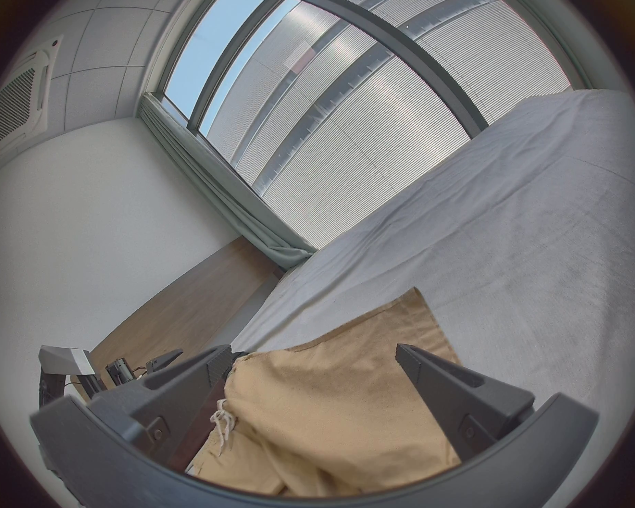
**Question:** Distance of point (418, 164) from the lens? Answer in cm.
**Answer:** ~88.9 centimetres

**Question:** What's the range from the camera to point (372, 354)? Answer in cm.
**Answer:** ~20.4 centimetres

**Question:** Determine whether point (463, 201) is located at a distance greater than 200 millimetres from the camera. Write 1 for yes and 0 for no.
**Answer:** 1

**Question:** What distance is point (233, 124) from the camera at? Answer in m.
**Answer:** ~1.115 metres

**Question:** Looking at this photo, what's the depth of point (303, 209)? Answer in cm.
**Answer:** ~123.4 centimetres

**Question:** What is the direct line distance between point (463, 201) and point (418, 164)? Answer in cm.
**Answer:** ~74.3 centimetres

